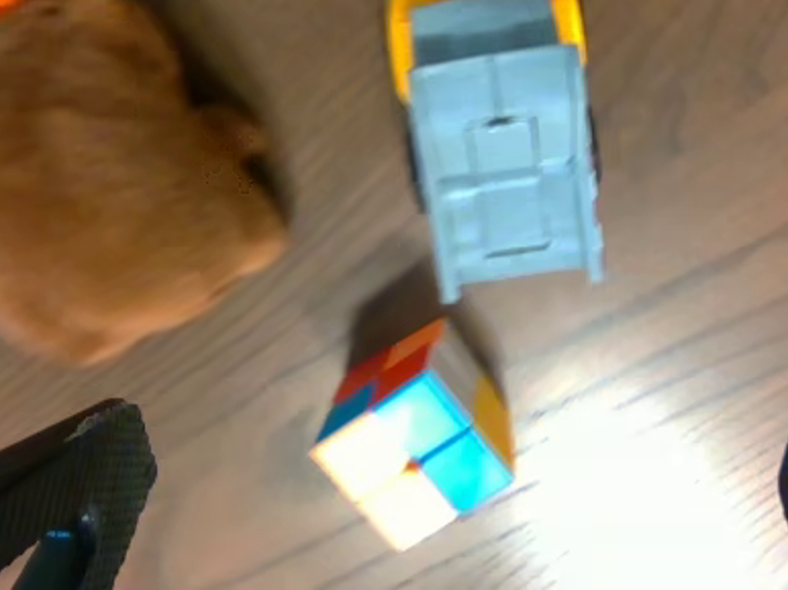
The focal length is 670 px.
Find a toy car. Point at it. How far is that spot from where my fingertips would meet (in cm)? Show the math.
Where the fingertips would meet: pixel (453, 462), depth ≈ 9.5 cm
Toy car: pixel (486, 21), depth ≈ 17.1 cm
Ahead = object depth - fingertip depth = 17.1 - 9.5 = 7.6 cm
Right of the fingertips ≈ 0.8 cm
Down from the fingertips ≈ -8.6 cm
Distance = √(ahead² + right² + down²) = √(7.6² + 0.8² + (-8.6)²) = 11.5 cm
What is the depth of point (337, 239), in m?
0.26
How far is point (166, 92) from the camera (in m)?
0.21
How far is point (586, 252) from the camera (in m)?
0.19
